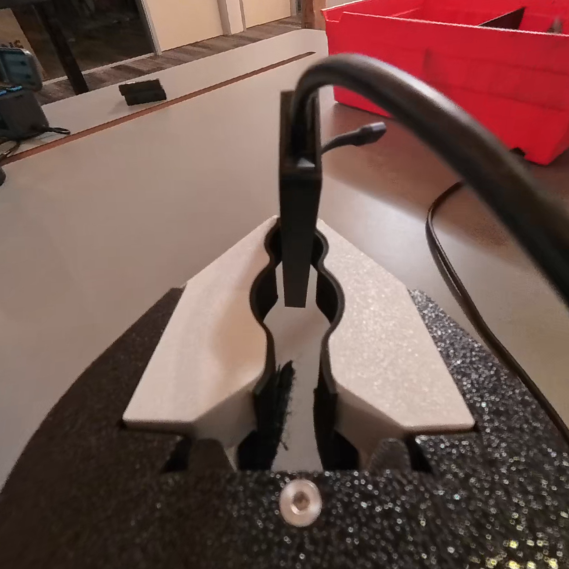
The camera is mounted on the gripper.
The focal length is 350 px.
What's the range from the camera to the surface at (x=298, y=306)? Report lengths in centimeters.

15.4cm.

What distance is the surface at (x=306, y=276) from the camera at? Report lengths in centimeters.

12.8cm.

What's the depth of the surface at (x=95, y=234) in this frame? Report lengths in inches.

11.5in.

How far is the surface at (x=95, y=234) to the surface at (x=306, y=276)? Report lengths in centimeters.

23.4cm.

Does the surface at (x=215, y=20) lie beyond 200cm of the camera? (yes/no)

Yes.

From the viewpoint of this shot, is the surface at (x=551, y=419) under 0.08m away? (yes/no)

No.

